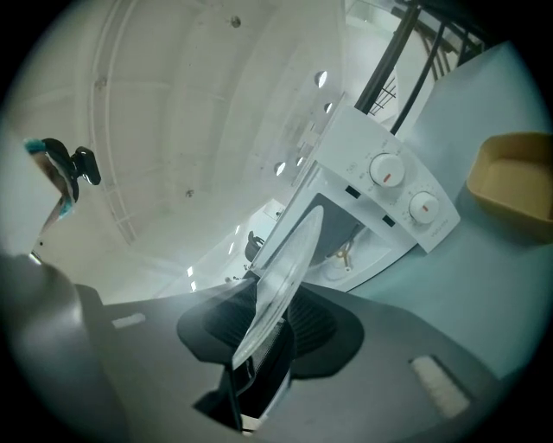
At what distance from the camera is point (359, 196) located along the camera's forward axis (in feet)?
0.583

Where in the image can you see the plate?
[290, 260]

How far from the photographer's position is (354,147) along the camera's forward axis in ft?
0.419

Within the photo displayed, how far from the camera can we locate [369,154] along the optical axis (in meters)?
0.123

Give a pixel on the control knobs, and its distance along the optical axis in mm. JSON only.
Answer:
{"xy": [389, 170], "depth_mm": 114}

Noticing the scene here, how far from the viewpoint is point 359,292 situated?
0.260m

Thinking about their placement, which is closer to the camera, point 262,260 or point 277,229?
point 277,229

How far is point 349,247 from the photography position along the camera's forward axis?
1.117 feet

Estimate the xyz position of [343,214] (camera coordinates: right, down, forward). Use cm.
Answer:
(25.7, -1.6, 45.1)

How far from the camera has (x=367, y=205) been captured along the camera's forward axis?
17.7 centimetres

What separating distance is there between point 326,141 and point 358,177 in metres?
0.059

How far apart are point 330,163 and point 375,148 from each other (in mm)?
57

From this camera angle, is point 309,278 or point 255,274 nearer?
point 255,274

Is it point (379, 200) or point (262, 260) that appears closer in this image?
point (379, 200)

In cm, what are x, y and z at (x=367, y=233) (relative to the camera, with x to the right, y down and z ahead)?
(23.9, 3.7, 29.3)

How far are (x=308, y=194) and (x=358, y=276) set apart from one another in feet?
0.713

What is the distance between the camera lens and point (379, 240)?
0.766ft

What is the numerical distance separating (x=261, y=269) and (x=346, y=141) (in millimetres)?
352

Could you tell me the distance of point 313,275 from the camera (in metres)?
0.433
